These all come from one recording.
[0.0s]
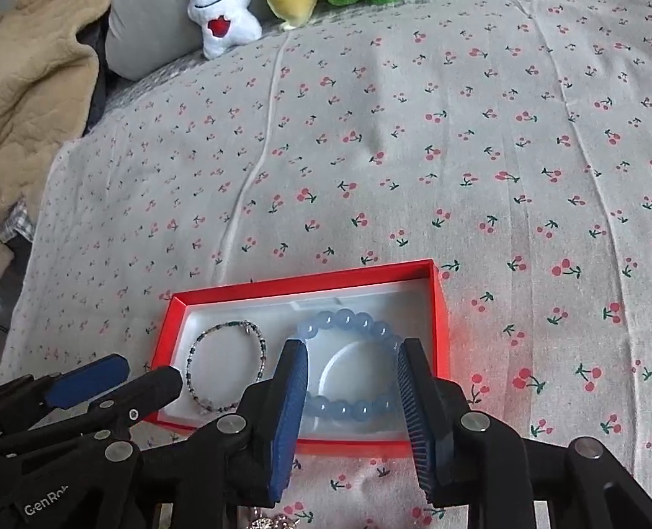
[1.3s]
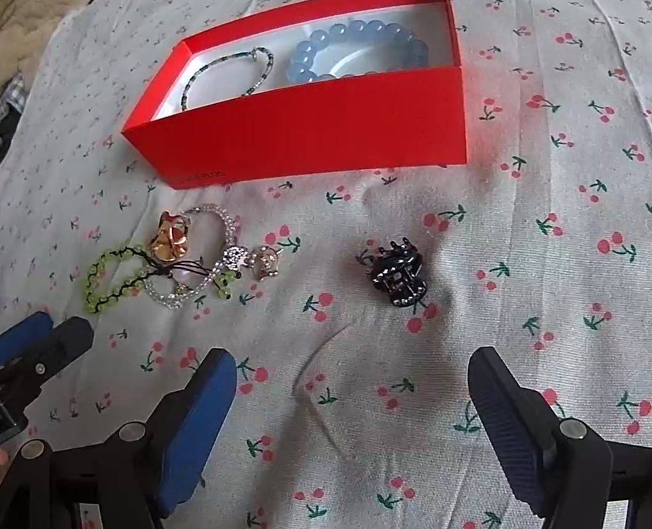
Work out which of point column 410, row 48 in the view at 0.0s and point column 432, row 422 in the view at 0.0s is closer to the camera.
point column 432, row 422 in the view at 0.0s
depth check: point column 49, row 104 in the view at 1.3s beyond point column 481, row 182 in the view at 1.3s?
yes
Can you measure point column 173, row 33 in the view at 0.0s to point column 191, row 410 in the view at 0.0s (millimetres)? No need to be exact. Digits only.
738
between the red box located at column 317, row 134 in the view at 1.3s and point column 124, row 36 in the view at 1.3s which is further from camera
point column 124, row 36 in the view at 1.3s
